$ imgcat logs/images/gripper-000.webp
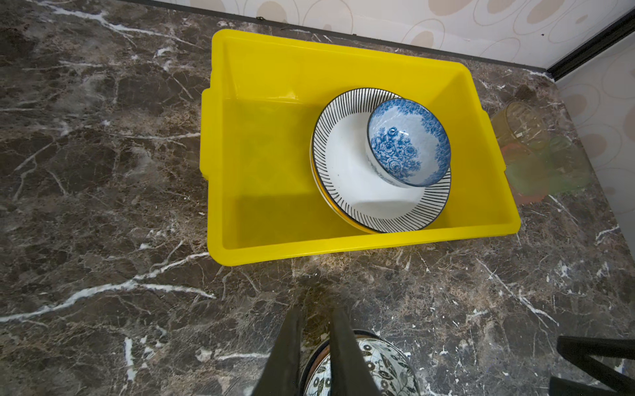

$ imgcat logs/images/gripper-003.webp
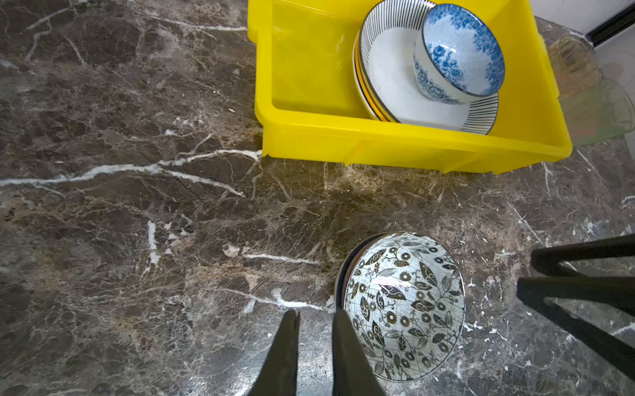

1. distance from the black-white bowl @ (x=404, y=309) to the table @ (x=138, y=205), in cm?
28.6
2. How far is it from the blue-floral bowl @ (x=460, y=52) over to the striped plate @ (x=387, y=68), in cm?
10.3
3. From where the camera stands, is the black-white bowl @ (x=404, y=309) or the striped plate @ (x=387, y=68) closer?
black-white bowl
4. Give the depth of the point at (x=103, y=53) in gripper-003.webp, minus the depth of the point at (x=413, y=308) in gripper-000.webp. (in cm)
-8.1
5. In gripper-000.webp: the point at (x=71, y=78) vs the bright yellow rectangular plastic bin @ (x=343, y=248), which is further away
point at (x=71, y=78)
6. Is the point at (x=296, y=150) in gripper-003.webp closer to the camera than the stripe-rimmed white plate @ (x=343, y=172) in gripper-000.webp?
yes
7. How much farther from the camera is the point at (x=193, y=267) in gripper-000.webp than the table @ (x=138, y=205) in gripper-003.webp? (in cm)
5.2
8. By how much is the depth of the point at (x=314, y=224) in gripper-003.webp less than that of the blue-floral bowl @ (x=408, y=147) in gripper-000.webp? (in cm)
7.3
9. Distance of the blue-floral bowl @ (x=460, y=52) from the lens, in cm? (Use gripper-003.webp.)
30.3
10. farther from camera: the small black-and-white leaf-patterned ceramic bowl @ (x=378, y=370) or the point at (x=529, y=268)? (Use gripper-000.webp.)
point at (x=529, y=268)
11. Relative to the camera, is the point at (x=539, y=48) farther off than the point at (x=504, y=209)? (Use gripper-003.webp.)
no
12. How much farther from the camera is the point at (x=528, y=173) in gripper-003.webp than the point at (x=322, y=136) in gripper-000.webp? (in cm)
8.0
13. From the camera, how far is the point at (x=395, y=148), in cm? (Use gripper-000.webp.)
33.3
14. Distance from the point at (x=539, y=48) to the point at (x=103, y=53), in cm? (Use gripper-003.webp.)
52.3
